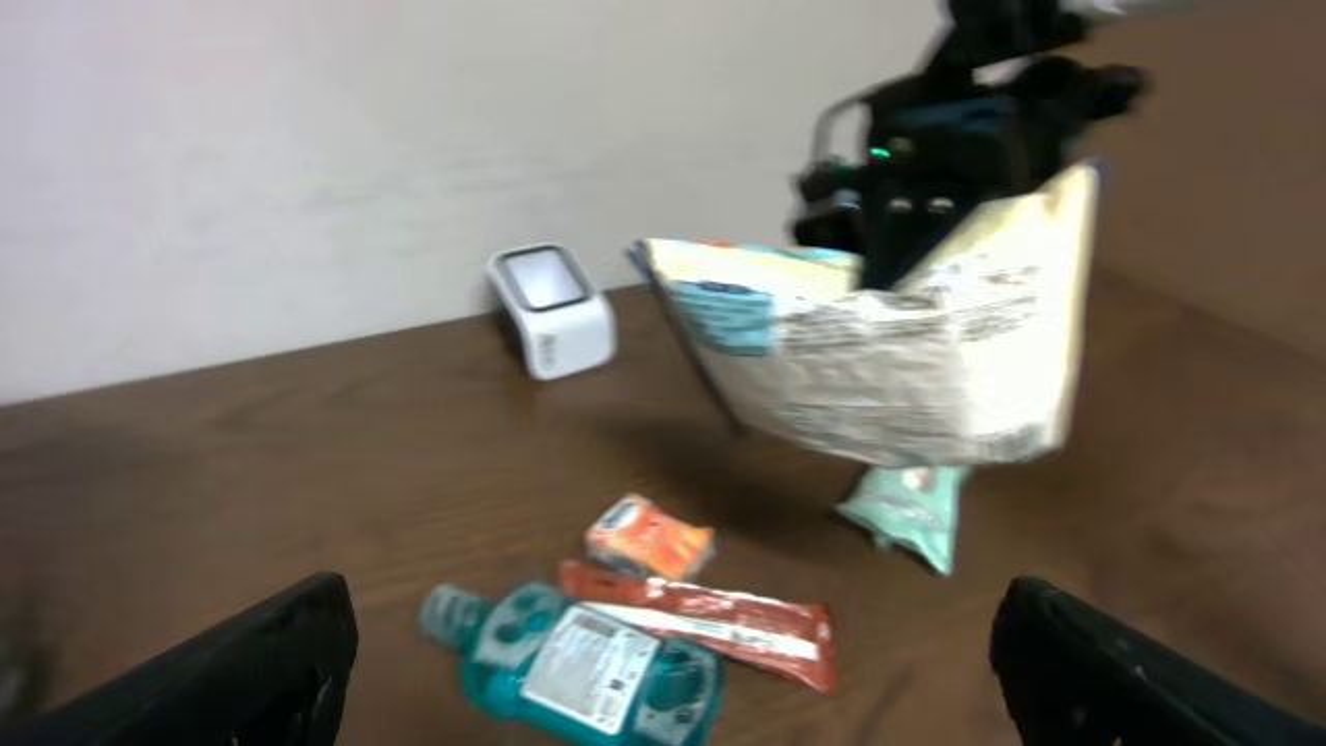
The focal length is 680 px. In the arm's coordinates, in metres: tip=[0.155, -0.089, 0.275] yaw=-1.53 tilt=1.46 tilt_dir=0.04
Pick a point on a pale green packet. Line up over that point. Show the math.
Pale green packet: pixel (900, 506)
Going straight down, the gripper lands: below the picture
Offset right in the picture ≈ 0.183 m
Offset up in the picture ≈ 0.295 m
Picture right, in the arm's axes = (cos(yaw), sin(yaw)) = (cos(-1.53), sin(-1.53)) = (0.041, -0.999)
Picture up, in the arm's axes = (-sin(yaw), cos(yaw)) = (0.999, 0.041)
Move = offset right · picture right + offset up · picture up = 0.183 · (0.041, -0.999) + 0.295 · (0.999, 0.041) = (0.302, -0.171) m
Goal = tip + move = (0.155, -0.089) + (0.302, -0.171) = (0.457, -0.260) m
Distance to move = √(0.302² + (-0.171)²) = 0.347 m
Already lined up (within 0.02 m)? 0.347 ≥ 0.02, so no
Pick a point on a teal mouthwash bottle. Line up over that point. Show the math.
Teal mouthwash bottle: pixel (564, 670)
Going straight down, the gripper lands: below the picture
Offset right in the picture ≈ -0.039 m
Offset up in the picture ≈ 0.154 m
Picture right, in the arm's axes = (cos(yaw), sin(yaw)) = (cos(-1.53), sin(-1.53)) = (0.041, -0.999)
Picture up, in the arm's axes = (-sin(yaw), cos(yaw)) = (0.999, 0.041)
Move = offset right · picture right + offset up · picture up = -0.039 · (0.041, -0.999) + 0.154 · (0.999, 0.041) = (0.152, 0.045) m
Goal = tip + move = (0.155, -0.089) + (0.152, 0.045) = (0.307, -0.044) m
Distance to move = √(0.152² + 0.045²) = 0.159 m
Already lined up (within 0.02 m)? 0.159 ≥ 0.02, so no
